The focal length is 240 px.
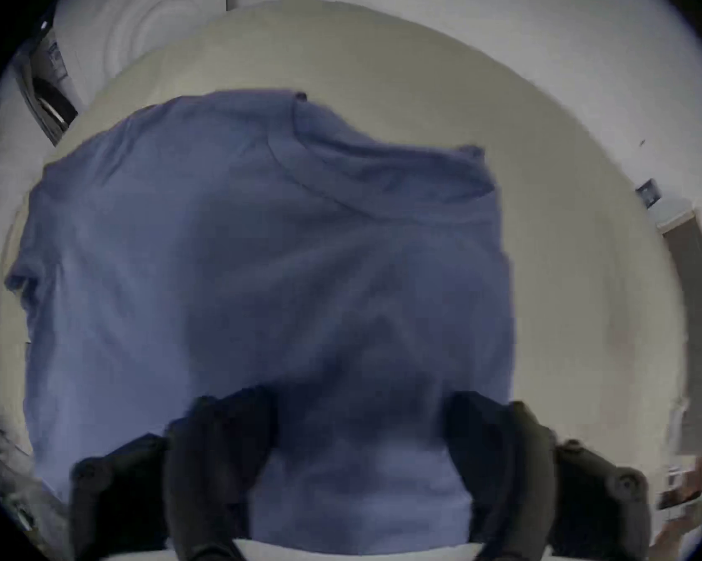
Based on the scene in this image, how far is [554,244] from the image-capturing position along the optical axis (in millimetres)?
121

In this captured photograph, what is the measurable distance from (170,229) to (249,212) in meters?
0.054

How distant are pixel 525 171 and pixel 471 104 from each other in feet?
0.280

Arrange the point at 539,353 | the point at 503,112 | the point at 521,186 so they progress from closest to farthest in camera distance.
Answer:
the point at 539,353 < the point at 521,186 < the point at 503,112

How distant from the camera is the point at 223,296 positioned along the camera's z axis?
110 millimetres

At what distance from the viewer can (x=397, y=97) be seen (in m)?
0.149

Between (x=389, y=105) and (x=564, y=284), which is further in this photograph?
(x=389, y=105)

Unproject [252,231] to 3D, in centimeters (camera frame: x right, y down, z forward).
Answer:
(-5.2, -2.6, 11.6)

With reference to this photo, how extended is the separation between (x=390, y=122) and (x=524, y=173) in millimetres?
108

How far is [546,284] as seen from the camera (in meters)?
0.114

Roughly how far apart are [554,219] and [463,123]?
0.102 metres

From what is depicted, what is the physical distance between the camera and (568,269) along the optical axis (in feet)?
0.384

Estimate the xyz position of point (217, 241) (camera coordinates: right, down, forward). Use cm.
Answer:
(-7.2, -2.2, 11.4)

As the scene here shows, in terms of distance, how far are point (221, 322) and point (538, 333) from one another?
179mm

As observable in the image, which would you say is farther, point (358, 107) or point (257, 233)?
point (358, 107)

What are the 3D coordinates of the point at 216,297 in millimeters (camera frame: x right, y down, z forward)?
(-70, 8, 110)

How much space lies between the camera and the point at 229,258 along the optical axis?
0.372ft

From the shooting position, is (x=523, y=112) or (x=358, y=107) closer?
(x=358, y=107)

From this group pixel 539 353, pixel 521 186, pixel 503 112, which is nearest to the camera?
pixel 539 353

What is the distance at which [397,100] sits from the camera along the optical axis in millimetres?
147

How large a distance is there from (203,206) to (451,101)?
0.212 metres

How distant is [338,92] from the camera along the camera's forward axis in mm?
146

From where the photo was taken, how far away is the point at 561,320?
11.1cm
